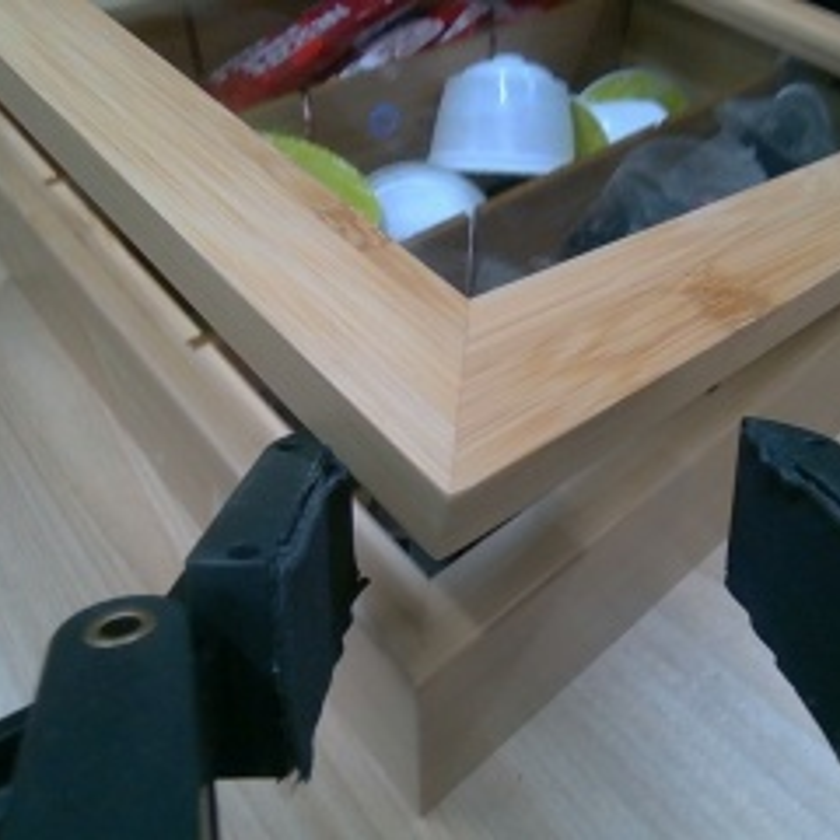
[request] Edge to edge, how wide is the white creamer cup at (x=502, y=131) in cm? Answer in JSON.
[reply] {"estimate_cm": 3.9}
